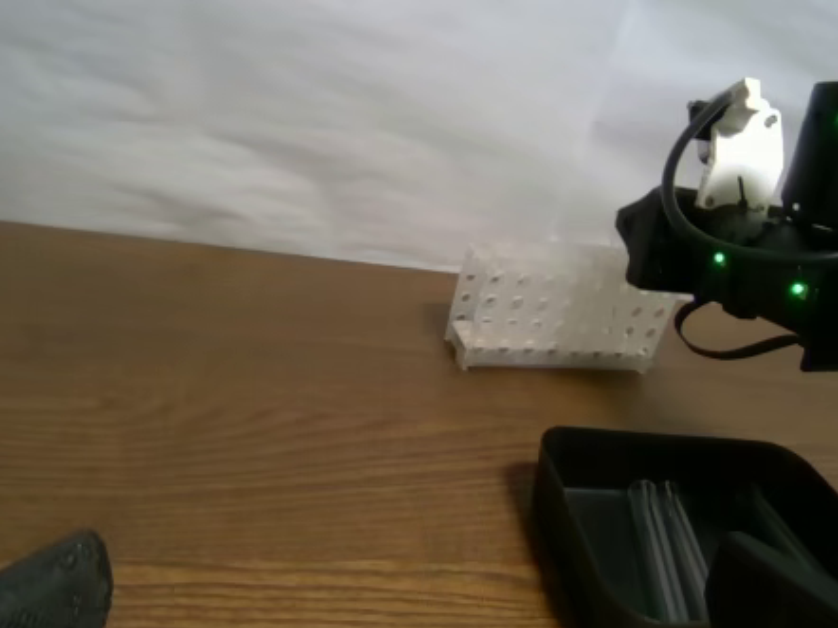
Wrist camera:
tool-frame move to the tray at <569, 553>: 0.08 meters right, then 0.17 meters down, then 0.17 meters forward
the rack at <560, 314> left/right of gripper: right
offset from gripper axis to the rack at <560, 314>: 0.10 meters right, then 0.13 meters down
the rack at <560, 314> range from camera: 0.50 meters
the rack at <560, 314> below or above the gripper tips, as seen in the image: above
